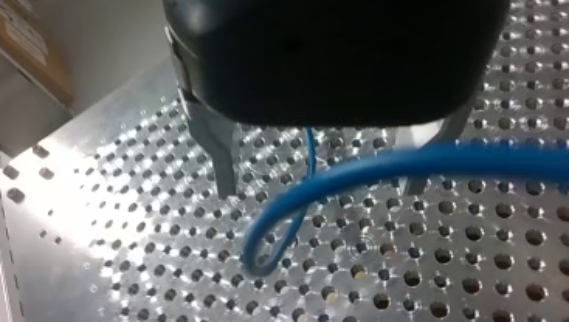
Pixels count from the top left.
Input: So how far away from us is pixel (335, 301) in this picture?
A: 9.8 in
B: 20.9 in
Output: A: 9.8 in
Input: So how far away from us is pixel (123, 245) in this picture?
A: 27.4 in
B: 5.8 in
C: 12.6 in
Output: C: 12.6 in
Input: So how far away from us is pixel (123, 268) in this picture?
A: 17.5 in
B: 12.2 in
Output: B: 12.2 in
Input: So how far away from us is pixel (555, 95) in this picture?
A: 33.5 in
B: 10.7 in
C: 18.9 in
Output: B: 10.7 in
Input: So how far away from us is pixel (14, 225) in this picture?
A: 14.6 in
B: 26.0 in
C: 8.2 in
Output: A: 14.6 in
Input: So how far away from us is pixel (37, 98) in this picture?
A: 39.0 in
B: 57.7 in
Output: B: 57.7 in
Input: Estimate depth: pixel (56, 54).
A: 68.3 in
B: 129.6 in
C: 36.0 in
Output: A: 68.3 in
